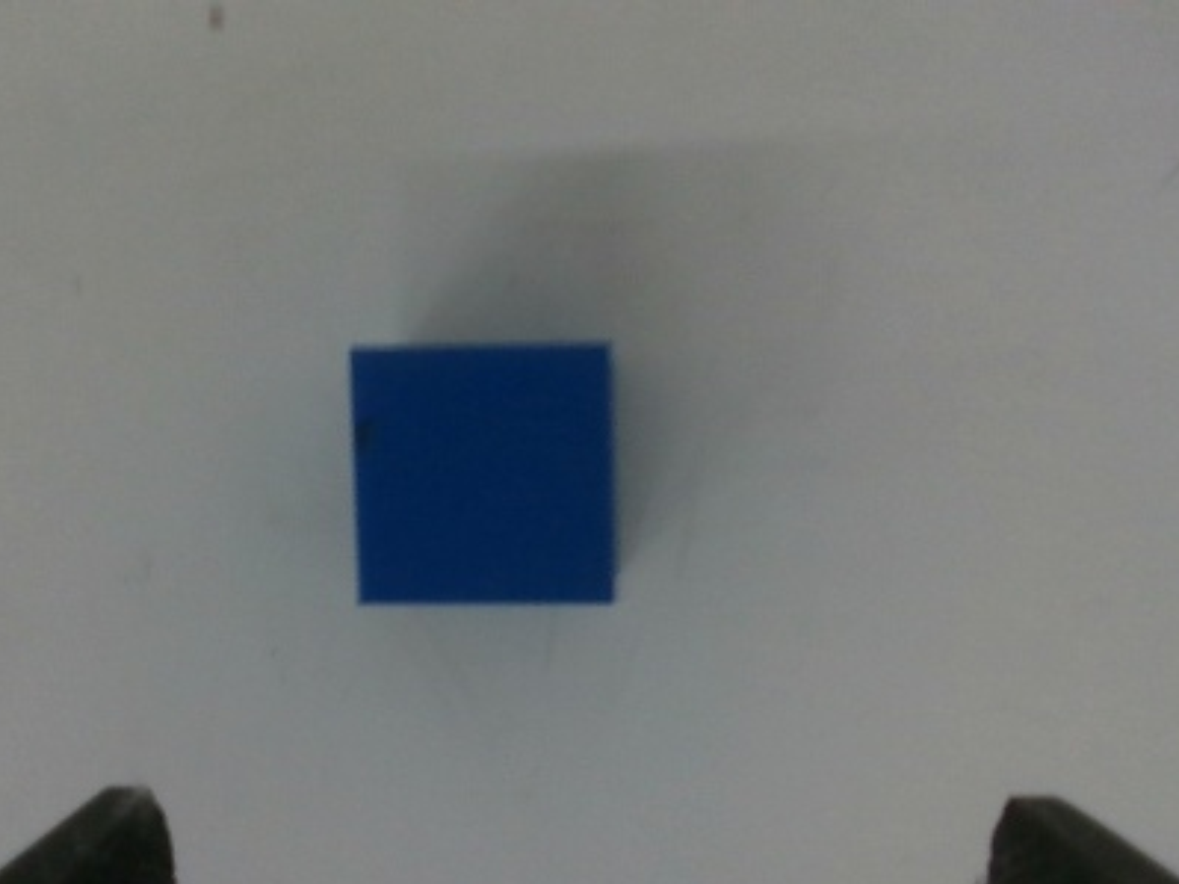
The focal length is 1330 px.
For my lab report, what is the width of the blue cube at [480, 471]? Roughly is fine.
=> 5 cm
